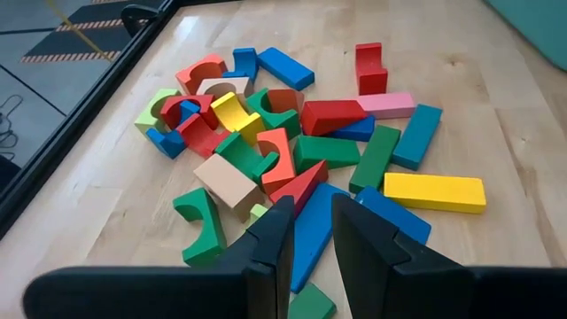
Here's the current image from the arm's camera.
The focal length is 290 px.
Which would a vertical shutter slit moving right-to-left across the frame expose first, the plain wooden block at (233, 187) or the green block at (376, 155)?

the green block

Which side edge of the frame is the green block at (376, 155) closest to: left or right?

right

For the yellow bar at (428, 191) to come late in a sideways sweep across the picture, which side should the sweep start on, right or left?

left

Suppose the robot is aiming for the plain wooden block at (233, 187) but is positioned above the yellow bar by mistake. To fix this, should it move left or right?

left

